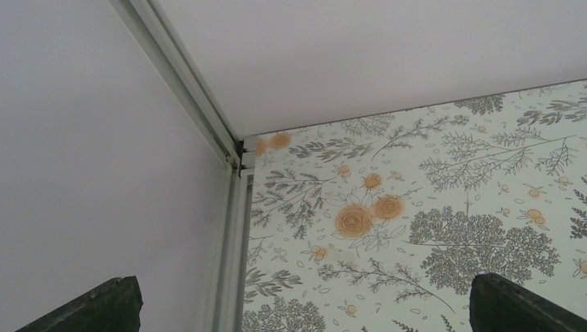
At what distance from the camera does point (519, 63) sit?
16.24 inches

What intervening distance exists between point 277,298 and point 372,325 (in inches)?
3.81

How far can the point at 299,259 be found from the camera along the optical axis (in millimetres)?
375

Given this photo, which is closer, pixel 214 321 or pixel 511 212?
pixel 511 212

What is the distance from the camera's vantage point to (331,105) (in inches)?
18.55

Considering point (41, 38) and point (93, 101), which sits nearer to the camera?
point (41, 38)

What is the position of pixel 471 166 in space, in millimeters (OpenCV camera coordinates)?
(197, 1, 385)

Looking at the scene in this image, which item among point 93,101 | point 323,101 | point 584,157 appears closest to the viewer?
point 93,101

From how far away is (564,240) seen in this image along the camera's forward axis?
31.8 cm

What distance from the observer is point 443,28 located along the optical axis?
380mm

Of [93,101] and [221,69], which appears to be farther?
[221,69]

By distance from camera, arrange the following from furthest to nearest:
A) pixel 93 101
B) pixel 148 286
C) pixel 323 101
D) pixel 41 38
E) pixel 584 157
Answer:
pixel 323 101
pixel 584 157
pixel 148 286
pixel 93 101
pixel 41 38

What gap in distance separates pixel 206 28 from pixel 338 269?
0.967 ft

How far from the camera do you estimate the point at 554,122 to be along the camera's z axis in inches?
15.42

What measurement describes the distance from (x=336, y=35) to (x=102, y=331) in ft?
1.23

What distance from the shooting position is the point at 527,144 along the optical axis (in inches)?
15.12

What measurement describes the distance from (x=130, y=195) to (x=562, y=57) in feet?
1.62

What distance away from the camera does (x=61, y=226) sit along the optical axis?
0.25 meters

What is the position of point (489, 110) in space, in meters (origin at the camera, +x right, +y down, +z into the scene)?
(0.238, -0.067, 0.423)

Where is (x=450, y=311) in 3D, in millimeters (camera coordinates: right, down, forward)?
(140, 130, 310)

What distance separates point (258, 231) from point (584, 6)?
1.376ft

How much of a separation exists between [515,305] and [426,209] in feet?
1.02

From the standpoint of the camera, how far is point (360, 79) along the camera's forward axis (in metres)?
0.44
